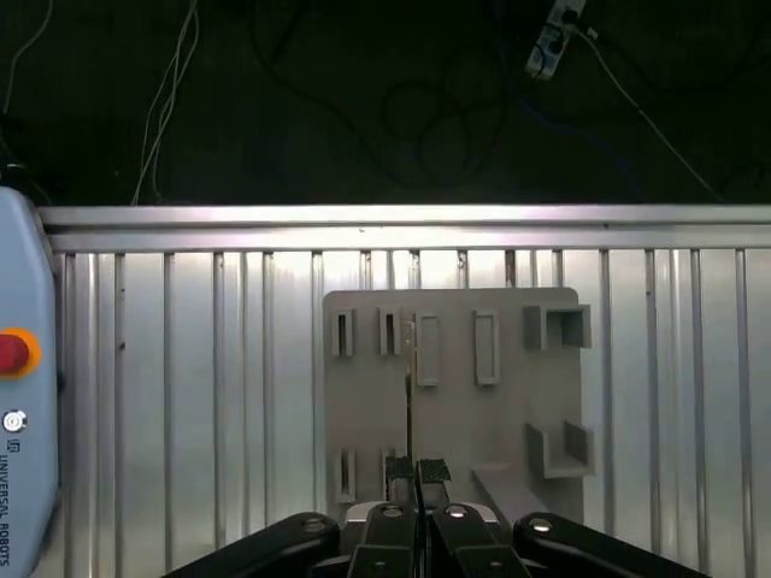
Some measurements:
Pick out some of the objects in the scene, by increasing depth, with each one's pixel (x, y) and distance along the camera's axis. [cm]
- black cable: [422, 530], 12.5 cm
- white cable: [148, 160], 121.2 cm
- white power strip: [542, 63], 123.6 cm
- black cable: [447, 107], 123.6 cm
- black cable: [760, 169], 125.6 cm
- black cable: [742, 65], 127.2 cm

